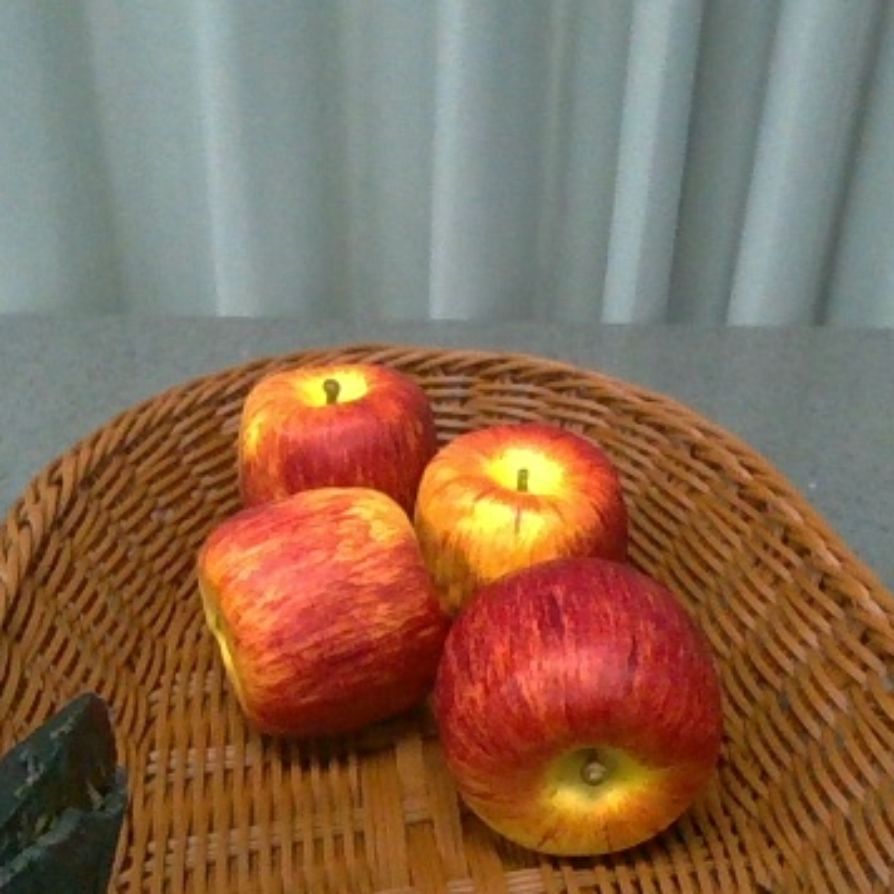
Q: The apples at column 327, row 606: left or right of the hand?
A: left
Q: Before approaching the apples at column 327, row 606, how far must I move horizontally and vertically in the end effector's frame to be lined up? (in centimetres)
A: left by 3.4 cm, then down by 8.4 cm
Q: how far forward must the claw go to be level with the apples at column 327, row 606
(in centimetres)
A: 13.1 cm
